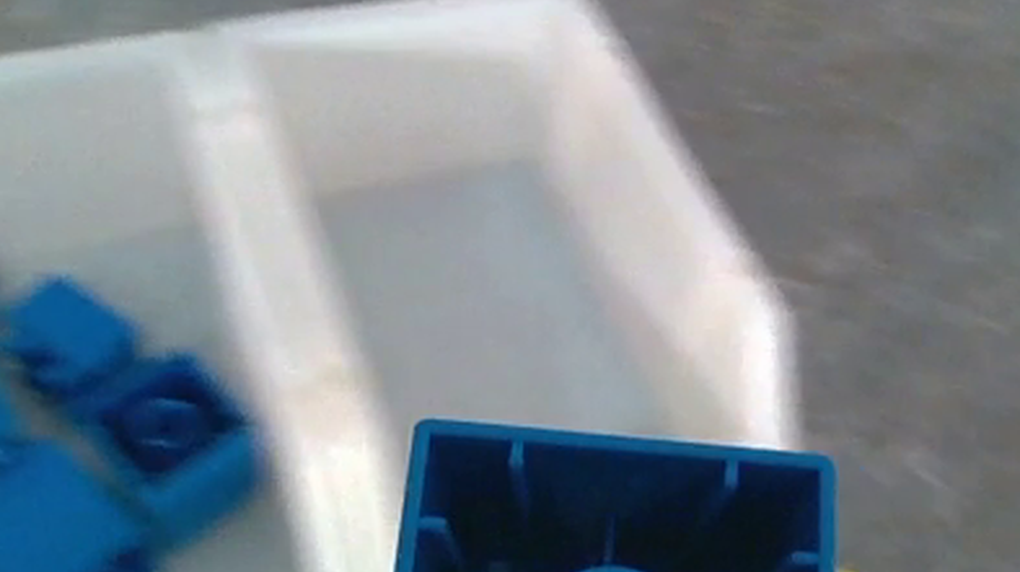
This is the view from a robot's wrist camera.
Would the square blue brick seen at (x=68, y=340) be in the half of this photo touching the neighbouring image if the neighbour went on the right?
no
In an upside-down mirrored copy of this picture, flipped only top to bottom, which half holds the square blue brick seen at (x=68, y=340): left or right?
left
